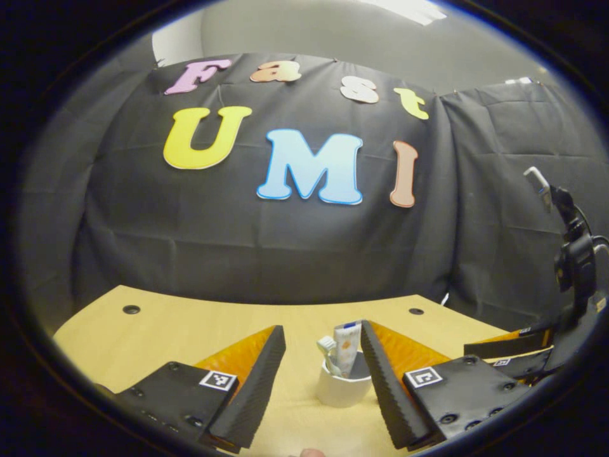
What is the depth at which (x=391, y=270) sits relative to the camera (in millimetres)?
961

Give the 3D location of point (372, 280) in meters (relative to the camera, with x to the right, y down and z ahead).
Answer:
(0.333, 0.290, 0.929)

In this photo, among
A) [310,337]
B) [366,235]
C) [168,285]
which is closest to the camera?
[310,337]

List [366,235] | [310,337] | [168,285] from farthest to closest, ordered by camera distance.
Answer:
[366,235], [168,285], [310,337]

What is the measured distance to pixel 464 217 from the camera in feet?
3.05

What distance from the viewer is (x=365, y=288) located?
0.92 meters

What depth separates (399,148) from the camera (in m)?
0.93

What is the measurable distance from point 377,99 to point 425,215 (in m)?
0.84

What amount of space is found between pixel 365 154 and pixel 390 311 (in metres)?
0.82

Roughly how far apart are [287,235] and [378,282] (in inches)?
20.92

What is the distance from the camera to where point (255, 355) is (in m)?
0.09

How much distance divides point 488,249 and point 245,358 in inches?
47.75

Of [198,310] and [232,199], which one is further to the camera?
[232,199]

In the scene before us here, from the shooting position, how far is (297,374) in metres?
0.30

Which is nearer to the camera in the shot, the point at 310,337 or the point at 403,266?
the point at 310,337

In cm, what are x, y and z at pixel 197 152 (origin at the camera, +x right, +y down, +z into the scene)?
(-45.1, -35.6, 70.7)

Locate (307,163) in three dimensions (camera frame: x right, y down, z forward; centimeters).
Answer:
(0.8, -32.1, 84.2)

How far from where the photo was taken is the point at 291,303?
80.7 centimetres

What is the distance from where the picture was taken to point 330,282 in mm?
863

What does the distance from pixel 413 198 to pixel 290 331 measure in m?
0.92

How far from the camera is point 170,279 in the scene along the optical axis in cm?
66.0

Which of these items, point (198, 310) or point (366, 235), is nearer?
point (198, 310)

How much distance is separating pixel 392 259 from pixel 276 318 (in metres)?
0.68
